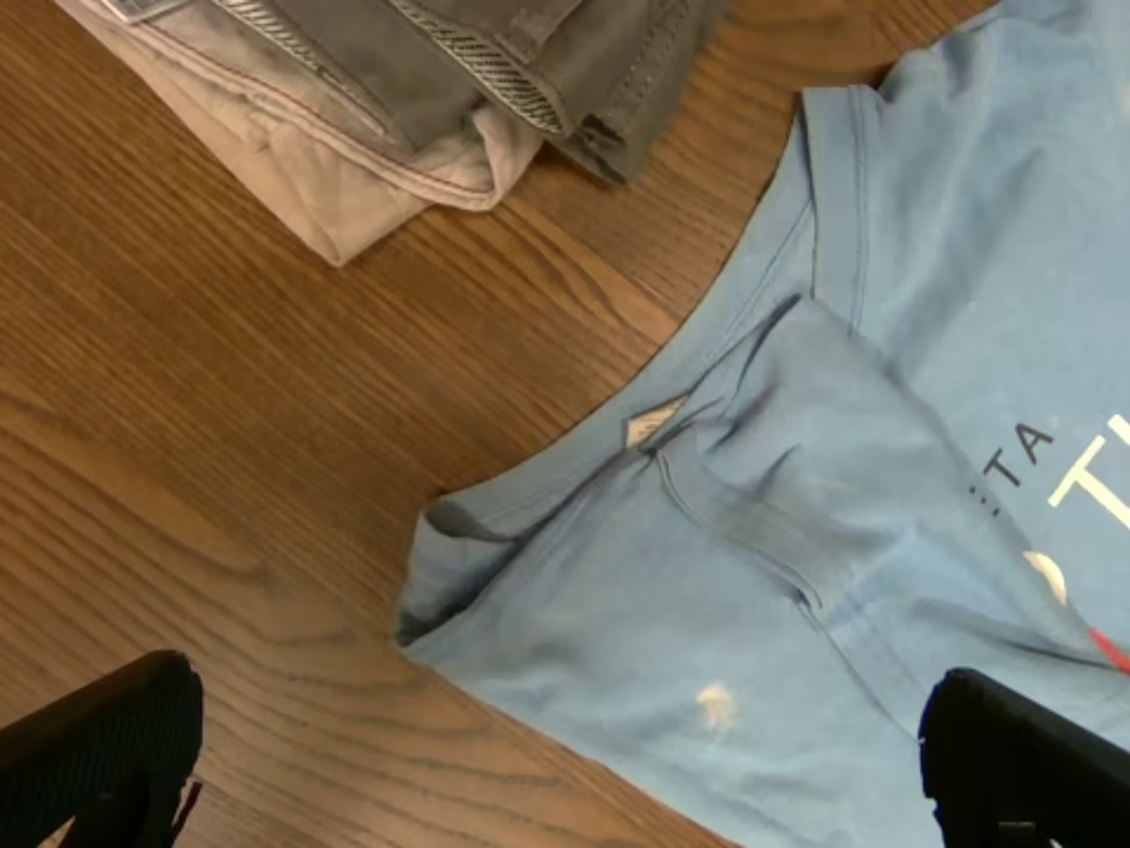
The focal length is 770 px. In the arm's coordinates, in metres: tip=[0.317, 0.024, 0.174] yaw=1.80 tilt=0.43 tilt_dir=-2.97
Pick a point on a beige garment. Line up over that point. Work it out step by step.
Beige garment: pixel (290, 133)
Spot straight below the gripper: (551, 504)
Gap right in the picture ≈ -0.085 m
Gap up in the picture ≈ 0.123 m
Picture right, in the arm's axes = (cos(yaw), sin(yaw)) = (cos(1.80), sin(1.80)) = (-0.227, 0.974)
Picture up, in the arm's axes = (-sin(yaw), cos(yaw)) = (-0.974, -0.227)
Move = gap right × picture right + gap up × picture up = -0.085 × (-0.227, 0.974) + 0.123 × (-0.974, -0.227) = (-0.101, -0.111) m
New position = tip + move = (0.317, 0.024) + (-0.101, -0.111) = (0.216, -0.087) m
Length of the move = √((-0.101)² + (-0.111)²) = 0.150 m
Lined up before moving (within 0.02 m)? 0.150 ≥ 0.02, so no
